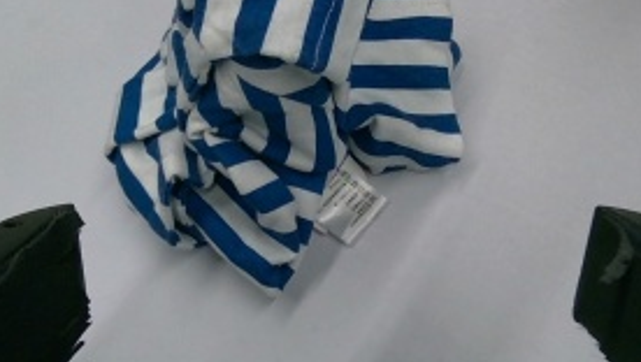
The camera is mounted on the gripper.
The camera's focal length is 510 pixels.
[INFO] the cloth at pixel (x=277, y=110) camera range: 16 centimetres
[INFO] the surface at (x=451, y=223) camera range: 20 centimetres
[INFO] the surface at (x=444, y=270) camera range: 19 centimetres
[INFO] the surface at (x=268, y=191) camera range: 17 centimetres
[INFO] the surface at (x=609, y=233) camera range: 8 centimetres
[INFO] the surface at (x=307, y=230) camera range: 18 centimetres
